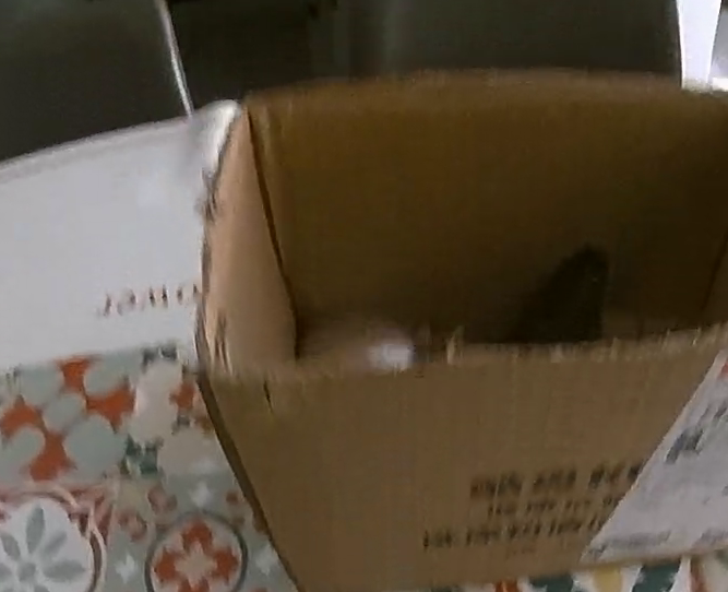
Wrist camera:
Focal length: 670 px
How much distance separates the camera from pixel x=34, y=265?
It's roughly 47.1cm from the lens.

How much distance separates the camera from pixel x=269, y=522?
It's roughly 20.8cm from the lens.

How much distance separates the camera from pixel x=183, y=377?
It's roughly 36.6cm from the lens.

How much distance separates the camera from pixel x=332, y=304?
It's roughly 33.8cm from the lens.

